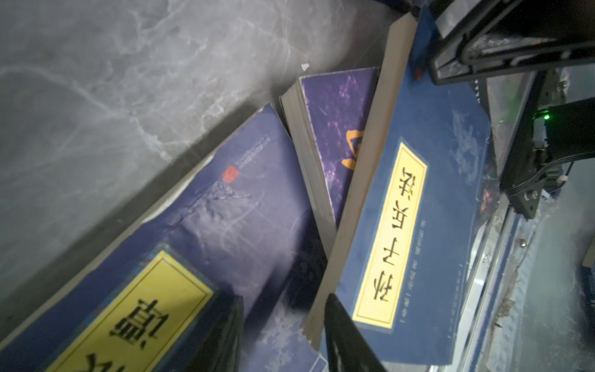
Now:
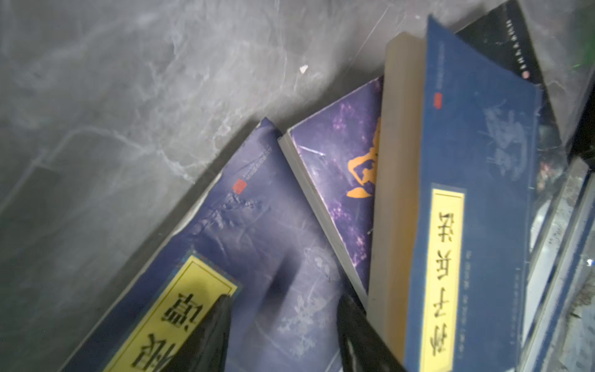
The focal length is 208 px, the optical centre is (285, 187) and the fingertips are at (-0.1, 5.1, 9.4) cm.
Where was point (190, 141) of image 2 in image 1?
[174, 114]
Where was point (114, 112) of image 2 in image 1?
[77, 58]
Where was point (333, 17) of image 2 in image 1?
[336, 25]
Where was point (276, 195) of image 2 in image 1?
[268, 190]
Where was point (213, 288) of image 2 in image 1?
[185, 293]
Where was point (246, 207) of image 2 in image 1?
[235, 199]
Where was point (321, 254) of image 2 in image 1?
[307, 259]
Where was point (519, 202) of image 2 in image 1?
[468, 205]
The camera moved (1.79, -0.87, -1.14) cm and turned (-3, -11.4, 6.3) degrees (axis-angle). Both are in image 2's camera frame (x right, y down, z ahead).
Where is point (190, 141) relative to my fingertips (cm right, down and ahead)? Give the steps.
Match in image 1: (174, 114)
Lens distortion: small
Without the rotation = (174, 114) rotated by (3, 11.4, -6.3) degrees = (214, 118)
Disparity in x = 214 - 190 = 24 px
Pixels from centre = 214 - 285 = -71 px
Depth = (focal length * move right - pixels from centre * move ahead) / disparity = (208 * 1.79 - (-71) * (-1.14)) / 24 = (372.32 - 80.94) / 24 = 291.38 / 24 = 12.1 cm
Right of the camera: about -5.5 cm
Down from the camera: about -2.5 cm
Offset = (right, down, depth) - fingertips = (-5.5, -2.5, 12.1) - (-0.1, 5.1, 9.4) = (-5.4, -7.6, 2.7) cm
If I closed now, would that point be between the fingertips? no
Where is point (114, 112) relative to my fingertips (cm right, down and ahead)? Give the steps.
Match in image 1: (77, 58)
Lens distortion: small
Without the rotation = (77, 58) rotated by (3, 11.4, -6.3) degrees = (132, 83)
Disparity in y = 83 - 112 = -29 px
Pixels from centre = 83 - 187 = -104 px
Depth = (focal length * move down - pixels from centre * move ahead) / disparity = (208 * (-0.87) - (-104) * (-1.14)) / (-29) = (-180.96 - 118.56) / (-29) = -299.52 / (-29) = 10.3 cm
Right of the camera: about -8.4 cm
Down from the camera: about -3.5 cm
Offset = (right, down, depth) - fingertips = (-8.4, -3.5, 10.3) - (-0.1, 5.1, 9.4) = (-8.3, -8.6, 0.9) cm
If I closed now, would that point be between the fingertips? no
